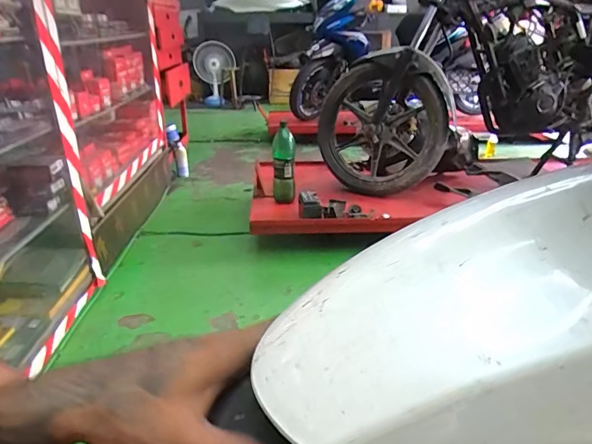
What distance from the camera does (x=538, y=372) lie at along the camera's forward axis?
159mm

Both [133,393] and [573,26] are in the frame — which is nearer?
[133,393]

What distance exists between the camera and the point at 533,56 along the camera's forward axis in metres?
1.624

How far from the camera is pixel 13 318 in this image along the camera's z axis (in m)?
1.123

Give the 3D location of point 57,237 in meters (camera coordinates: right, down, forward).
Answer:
(-0.733, 0.047, 1.349)

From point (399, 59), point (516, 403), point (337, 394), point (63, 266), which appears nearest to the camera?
point (516, 403)

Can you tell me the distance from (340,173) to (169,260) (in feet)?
2.660

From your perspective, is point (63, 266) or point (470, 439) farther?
point (63, 266)

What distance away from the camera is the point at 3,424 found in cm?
24.0

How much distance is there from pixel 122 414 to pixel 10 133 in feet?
3.439

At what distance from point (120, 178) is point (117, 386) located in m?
1.553

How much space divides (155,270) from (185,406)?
1.459m

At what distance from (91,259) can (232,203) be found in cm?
88.7

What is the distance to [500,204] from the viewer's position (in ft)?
0.758

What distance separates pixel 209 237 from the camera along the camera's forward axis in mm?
1791

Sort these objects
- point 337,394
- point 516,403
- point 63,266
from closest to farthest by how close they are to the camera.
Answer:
point 516,403
point 337,394
point 63,266

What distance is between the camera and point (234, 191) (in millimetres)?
2245

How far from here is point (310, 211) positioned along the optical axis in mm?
1609

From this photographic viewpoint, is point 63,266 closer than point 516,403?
No

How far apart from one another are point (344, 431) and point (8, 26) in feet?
4.104

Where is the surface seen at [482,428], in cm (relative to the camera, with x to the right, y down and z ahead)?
(7.1, 7.9, 16.6)

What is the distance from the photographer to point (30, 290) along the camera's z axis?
120.5 centimetres

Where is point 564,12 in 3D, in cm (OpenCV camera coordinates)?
(96.7, -75.5, 158.1)
